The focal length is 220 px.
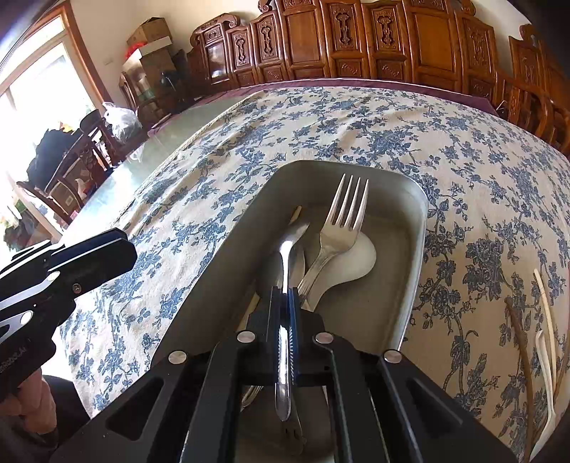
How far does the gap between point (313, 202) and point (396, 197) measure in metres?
0.081

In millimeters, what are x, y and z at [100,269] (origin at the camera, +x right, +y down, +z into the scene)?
(-92, 15, 82)

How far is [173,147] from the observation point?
463 millimetres

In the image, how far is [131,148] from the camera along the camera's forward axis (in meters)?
1.278

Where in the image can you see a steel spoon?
(285, 249)

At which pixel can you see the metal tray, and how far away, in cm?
(415, 228), 14.9 cm

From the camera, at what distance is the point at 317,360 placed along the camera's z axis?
0.071m

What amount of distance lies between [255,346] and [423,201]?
136 mm

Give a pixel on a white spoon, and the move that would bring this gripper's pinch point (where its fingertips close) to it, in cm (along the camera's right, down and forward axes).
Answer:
(356, 256), offset (5.1, -2.5, 2.0)

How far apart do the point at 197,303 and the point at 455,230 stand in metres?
0.225

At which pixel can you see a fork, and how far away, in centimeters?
[339, 237], 15.1 centimeters

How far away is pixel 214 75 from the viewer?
1272 mm

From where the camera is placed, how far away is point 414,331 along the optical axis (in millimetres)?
126

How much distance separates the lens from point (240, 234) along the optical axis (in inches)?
6.12

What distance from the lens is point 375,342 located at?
0.130 meters

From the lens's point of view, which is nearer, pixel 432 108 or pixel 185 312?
pixel 185 312

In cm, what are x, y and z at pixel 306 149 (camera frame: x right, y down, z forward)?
(3.1, -12.5, 28.2)

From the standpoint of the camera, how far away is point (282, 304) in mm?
109

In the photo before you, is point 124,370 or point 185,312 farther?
point 124,370

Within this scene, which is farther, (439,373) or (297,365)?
(439,373)
